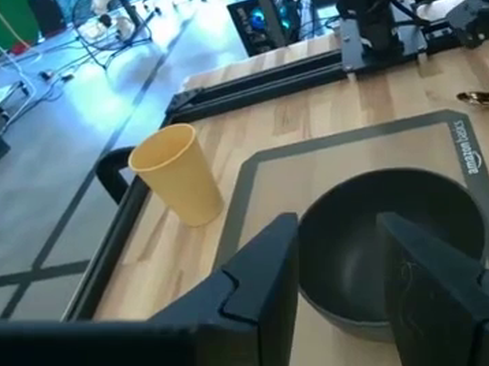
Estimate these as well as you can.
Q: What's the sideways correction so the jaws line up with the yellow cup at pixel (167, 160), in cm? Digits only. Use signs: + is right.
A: -16.9
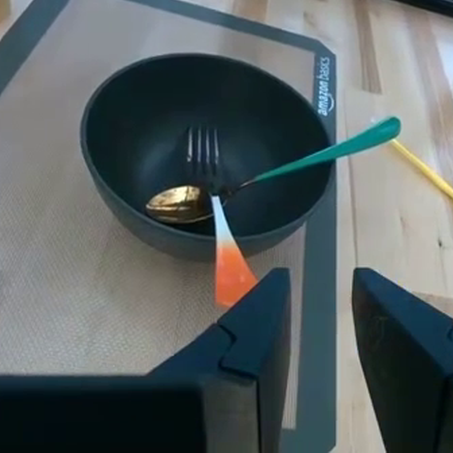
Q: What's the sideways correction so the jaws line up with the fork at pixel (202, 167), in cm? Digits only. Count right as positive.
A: -7.0
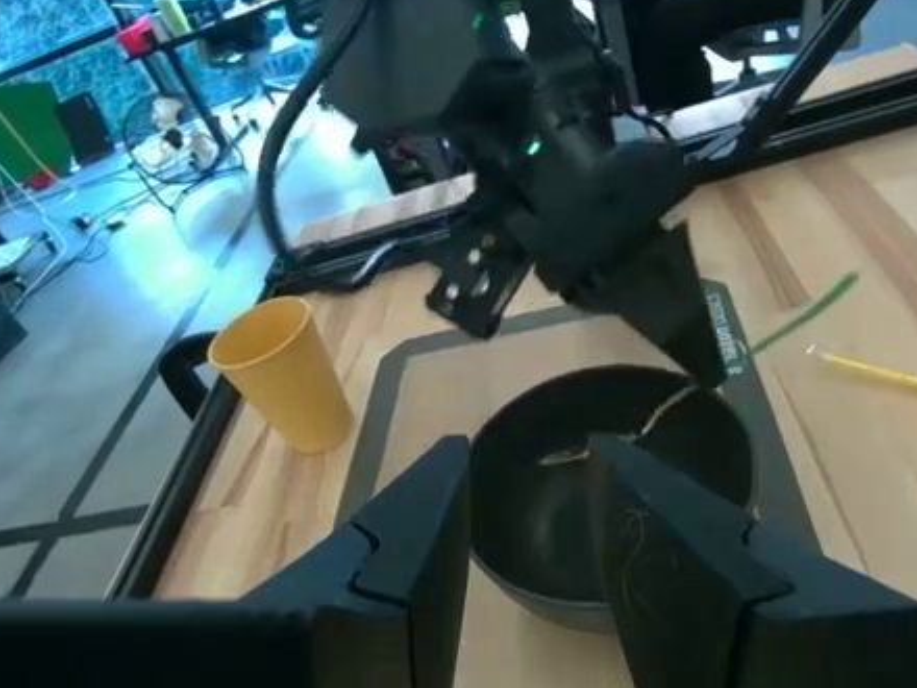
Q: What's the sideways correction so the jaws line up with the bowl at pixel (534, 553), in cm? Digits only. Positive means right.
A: +2.5
